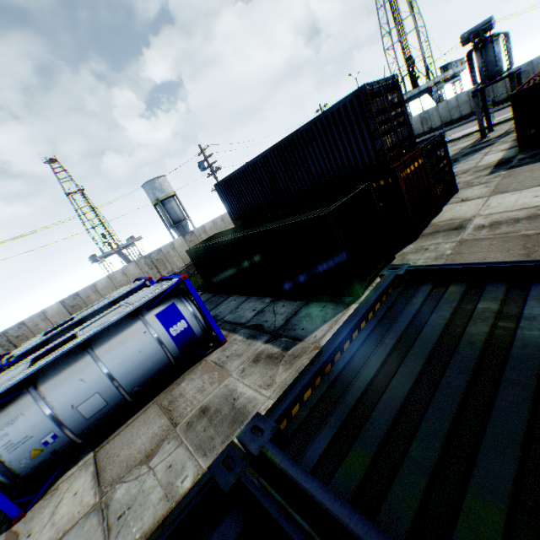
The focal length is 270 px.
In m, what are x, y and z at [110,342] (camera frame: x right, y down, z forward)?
(-4.86, 2.20, 8.24)

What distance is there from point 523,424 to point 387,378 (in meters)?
0.78

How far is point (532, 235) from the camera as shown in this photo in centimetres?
765

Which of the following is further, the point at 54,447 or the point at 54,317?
the point at 54,317

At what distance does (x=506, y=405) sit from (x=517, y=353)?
0.43 metres

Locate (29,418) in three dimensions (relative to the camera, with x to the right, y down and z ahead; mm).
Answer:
(-6217, 3822, 6969)

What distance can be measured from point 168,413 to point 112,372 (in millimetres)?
2059

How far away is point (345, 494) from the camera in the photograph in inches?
59.2

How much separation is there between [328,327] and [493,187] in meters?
10.5

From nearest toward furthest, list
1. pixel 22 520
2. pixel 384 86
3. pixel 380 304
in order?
pixel 380 304
pixel 22 520
pixel 384 86

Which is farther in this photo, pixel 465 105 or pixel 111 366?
pixel 465 105

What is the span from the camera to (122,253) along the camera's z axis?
78312 mm

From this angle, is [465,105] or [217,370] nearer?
[217,370]

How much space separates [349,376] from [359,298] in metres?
6.96

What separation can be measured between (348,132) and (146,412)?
1227 centimetres

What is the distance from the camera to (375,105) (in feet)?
32.1

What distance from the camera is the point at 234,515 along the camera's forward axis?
167cm

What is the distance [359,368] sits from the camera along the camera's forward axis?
2.30 metres

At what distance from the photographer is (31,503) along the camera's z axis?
22.8 feet

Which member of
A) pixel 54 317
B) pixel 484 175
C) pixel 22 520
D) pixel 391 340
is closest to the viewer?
pixel 391 340

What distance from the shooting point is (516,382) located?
1.62 meters

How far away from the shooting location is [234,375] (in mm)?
8125

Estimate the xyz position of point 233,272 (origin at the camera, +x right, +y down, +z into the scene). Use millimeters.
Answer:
(-1977, 114, 14547)
